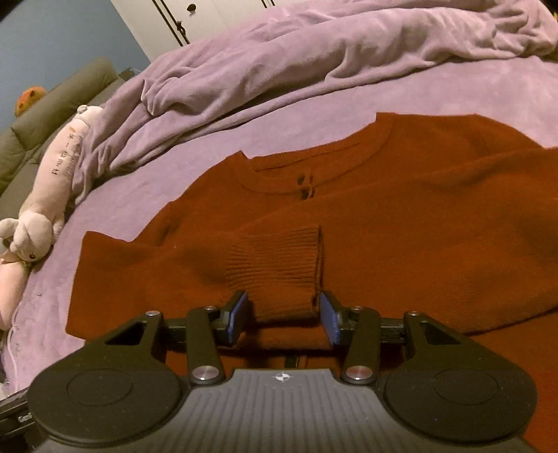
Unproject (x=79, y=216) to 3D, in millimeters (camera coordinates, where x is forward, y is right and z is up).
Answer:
(579, -578, 55)

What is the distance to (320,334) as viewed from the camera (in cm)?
14.2

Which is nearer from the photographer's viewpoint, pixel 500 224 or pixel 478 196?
pixel 500 224

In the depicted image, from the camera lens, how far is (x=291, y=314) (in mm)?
153

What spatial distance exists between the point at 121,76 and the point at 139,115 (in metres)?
1.619

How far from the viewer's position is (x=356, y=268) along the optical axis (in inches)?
6.53

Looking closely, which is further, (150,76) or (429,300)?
(150,76)

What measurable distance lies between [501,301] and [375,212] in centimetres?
11.3

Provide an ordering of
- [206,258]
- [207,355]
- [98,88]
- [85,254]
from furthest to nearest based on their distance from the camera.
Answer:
[98,88] > [85,254] > [206,258] > [207,355]

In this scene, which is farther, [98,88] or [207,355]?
[98,88]

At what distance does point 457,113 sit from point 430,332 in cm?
28.2

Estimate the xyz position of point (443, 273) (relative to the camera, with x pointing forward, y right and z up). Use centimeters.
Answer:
(13.6, 9.8, -2.3)

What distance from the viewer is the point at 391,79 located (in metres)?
0.342

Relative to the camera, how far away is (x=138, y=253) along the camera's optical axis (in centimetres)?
27.6

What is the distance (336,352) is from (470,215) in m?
0.132

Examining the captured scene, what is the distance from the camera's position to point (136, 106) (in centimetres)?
58.7

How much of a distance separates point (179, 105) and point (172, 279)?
0.455m

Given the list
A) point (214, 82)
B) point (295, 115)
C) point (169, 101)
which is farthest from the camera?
point (169, 101)

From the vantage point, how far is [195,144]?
47.0 centimetres

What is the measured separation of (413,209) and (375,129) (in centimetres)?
11.8

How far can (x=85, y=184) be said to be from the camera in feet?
2.052

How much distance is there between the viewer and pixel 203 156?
1.360 ft

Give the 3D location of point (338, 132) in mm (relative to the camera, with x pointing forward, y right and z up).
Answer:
(296, 68, 126)
